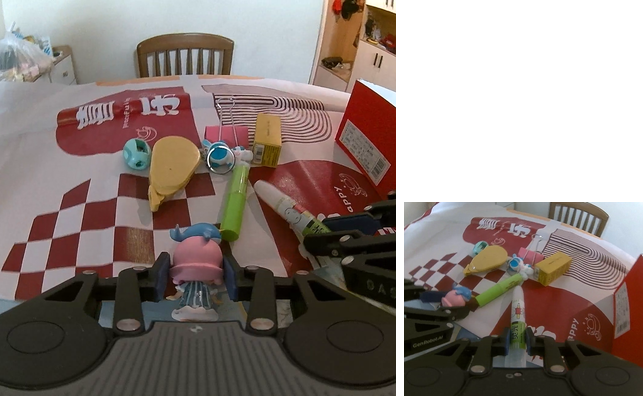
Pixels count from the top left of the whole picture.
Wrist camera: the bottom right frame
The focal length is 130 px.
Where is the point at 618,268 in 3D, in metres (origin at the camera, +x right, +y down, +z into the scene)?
(0.244, -0.078, 0.275)

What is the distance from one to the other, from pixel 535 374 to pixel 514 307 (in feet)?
0.408

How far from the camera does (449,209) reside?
0.481m

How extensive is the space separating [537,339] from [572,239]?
0.334m

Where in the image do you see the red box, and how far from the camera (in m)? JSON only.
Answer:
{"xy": [633, 313], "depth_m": 0.143}

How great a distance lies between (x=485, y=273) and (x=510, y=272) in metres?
0.046

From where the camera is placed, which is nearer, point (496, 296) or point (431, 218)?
point (496, 296)

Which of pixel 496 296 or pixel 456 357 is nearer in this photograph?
pixel 456 357

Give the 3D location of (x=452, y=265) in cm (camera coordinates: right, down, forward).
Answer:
(-13.8, -6.6, 23.3)

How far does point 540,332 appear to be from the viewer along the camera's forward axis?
0.177m

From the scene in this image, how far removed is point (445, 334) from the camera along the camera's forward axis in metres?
0.105

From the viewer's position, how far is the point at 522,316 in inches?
6.07

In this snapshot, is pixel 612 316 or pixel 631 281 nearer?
pixel 631 281

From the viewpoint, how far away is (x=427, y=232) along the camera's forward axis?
1.125 ft

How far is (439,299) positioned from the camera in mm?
166

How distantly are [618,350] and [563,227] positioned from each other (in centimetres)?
39.2

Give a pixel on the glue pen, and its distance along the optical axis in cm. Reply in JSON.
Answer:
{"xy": [518, 320], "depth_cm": 14.9}

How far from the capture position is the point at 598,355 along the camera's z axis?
6.3 cm

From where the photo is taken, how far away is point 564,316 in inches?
7.61
